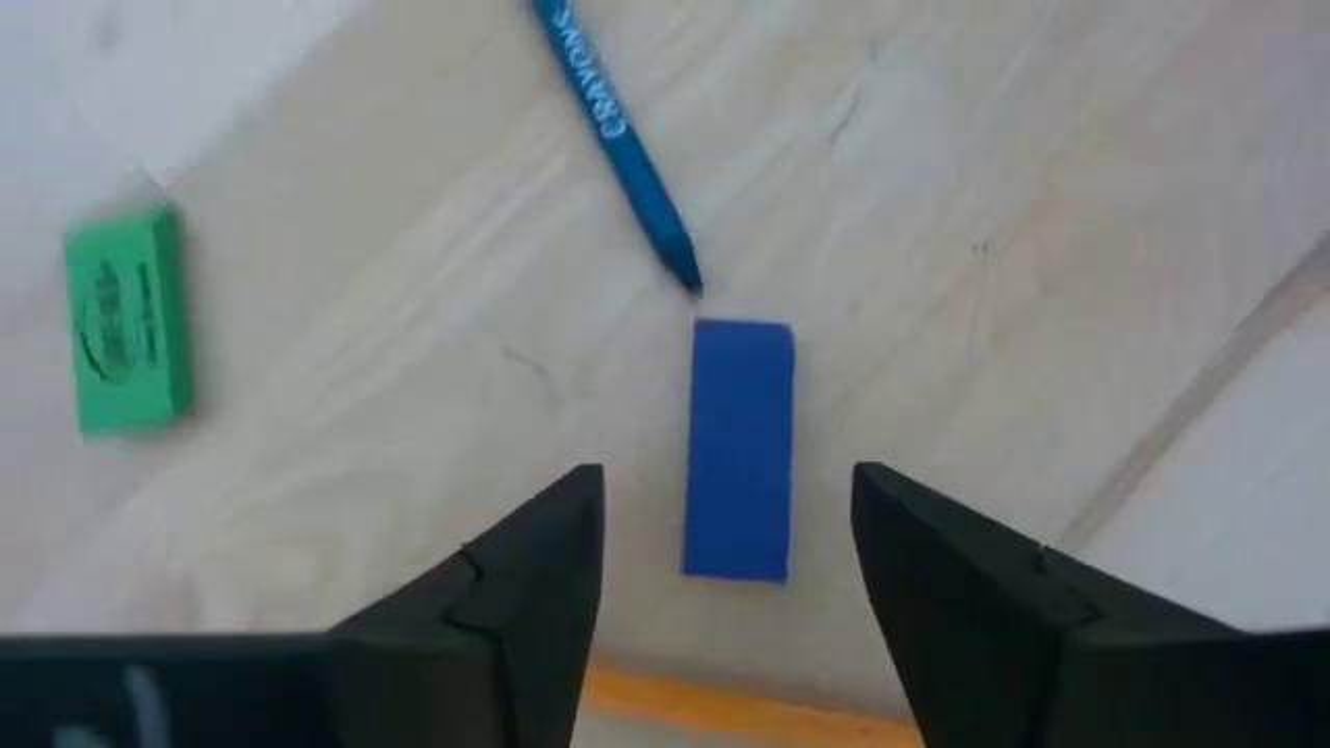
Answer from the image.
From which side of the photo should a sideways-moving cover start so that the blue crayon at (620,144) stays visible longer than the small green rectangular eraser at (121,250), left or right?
left
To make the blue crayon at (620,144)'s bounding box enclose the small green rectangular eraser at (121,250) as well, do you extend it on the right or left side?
left
